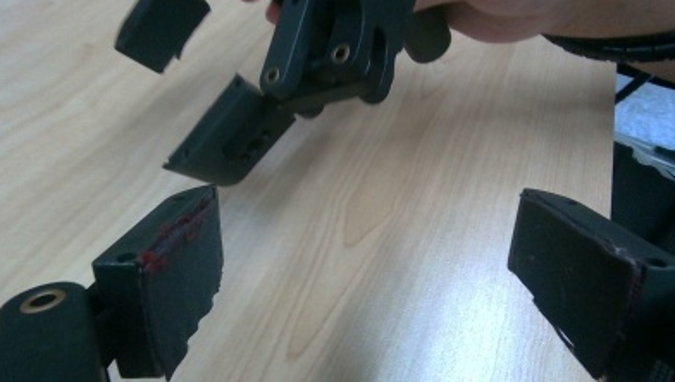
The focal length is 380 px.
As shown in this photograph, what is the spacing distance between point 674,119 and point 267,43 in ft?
4.364

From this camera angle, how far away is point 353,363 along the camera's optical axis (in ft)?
0.511

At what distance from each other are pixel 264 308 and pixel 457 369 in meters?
0.087

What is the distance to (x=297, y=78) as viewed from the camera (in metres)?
0.103

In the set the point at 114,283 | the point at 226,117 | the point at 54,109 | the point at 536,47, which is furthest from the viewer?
the point at 536,47

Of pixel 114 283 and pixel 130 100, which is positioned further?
pixel 130 100

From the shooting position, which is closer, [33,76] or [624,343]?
[624,343]

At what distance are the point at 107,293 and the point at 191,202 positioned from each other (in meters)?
0.029

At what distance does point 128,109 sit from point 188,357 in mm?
155

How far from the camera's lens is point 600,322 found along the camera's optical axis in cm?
7.1

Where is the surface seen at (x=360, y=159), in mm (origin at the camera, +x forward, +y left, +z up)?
(221, -14, 19)

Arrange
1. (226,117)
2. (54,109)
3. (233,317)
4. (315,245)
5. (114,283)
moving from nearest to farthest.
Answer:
(114,283), (226,117), (233,317), (315,245), (54,109)

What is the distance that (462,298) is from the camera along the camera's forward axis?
177 mm

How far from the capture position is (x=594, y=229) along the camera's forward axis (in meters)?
0.076

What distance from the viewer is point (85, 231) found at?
178 mm

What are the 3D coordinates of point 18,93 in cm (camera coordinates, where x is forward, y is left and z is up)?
(22.5, 19.6, 6.0)

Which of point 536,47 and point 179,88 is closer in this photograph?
point 179,88

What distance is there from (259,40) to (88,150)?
0.460ft

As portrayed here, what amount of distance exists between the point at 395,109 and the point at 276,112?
14.9 cm

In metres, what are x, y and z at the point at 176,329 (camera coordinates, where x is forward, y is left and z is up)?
(0.074, 0.032, -0.028)

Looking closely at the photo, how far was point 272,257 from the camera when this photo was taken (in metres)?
0.180

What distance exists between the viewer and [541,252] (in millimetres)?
88

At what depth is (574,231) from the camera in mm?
78
